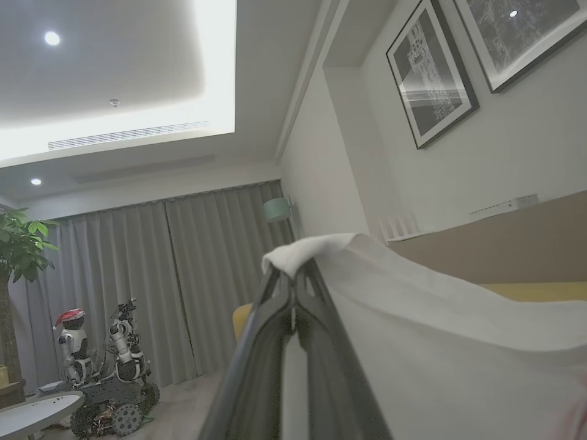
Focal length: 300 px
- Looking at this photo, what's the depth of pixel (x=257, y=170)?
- 3.81 m from the camera.
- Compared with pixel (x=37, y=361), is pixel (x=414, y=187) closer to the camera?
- yes
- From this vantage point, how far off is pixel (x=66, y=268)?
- Roughly 3.09 m from the viewpoint.
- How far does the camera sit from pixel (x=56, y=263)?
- Somewhere near 3.08 m.
